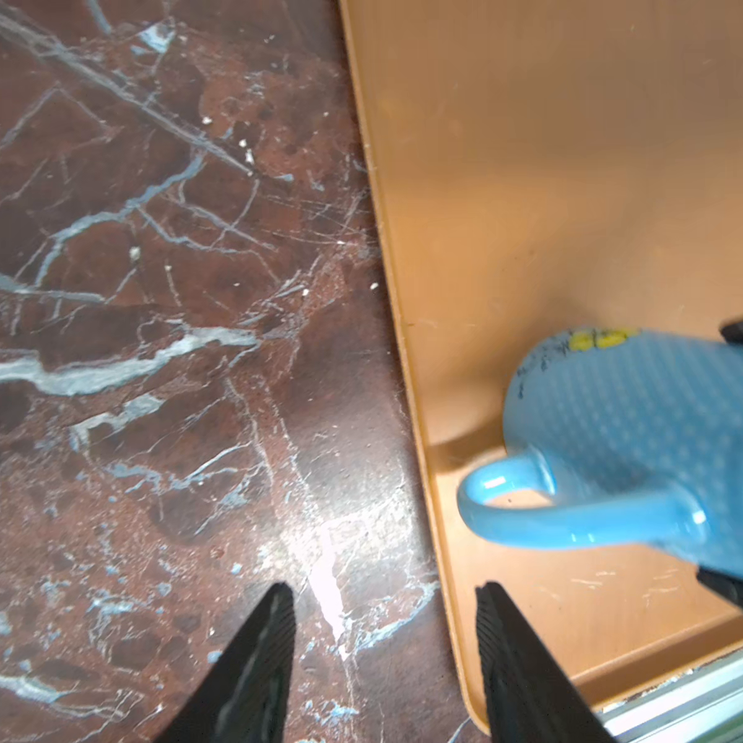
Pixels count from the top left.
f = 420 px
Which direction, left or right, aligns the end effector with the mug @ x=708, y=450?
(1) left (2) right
(2) right
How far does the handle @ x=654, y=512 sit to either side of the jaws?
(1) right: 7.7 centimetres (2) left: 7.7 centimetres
(1) right: 7.7 centimetres
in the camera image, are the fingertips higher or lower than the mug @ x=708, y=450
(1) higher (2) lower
(2) lower
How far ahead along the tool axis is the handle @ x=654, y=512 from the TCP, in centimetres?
2.6 centimetres
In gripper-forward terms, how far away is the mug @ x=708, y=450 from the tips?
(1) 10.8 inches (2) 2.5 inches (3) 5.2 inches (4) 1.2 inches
(4) 1.2 inches
